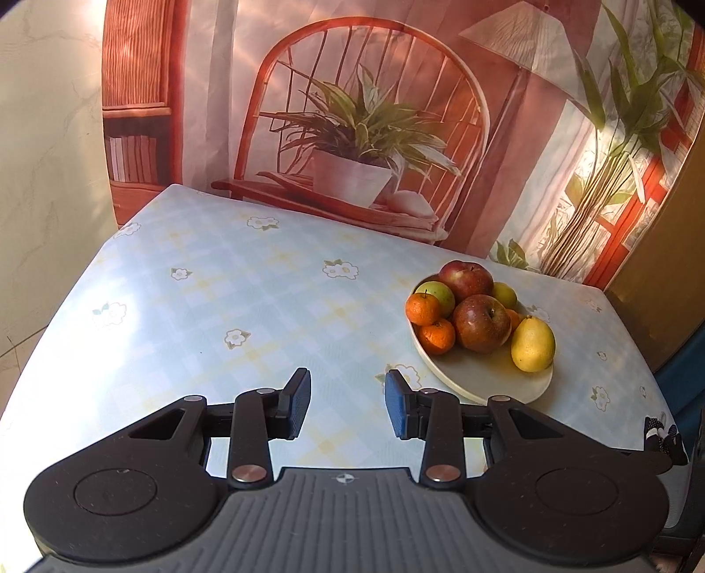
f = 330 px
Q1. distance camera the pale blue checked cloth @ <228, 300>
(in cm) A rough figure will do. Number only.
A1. 34

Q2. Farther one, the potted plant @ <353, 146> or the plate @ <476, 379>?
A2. potted plant

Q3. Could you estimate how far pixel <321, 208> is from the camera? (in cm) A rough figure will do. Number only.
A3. 60

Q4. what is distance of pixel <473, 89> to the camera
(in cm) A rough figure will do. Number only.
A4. 42

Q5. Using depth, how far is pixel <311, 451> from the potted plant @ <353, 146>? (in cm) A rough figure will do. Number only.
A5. 47

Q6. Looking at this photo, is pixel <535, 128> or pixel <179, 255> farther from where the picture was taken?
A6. pixel <535, 128>

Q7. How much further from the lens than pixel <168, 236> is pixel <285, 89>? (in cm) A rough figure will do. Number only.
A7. 6

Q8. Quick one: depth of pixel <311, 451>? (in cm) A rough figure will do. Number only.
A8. 24

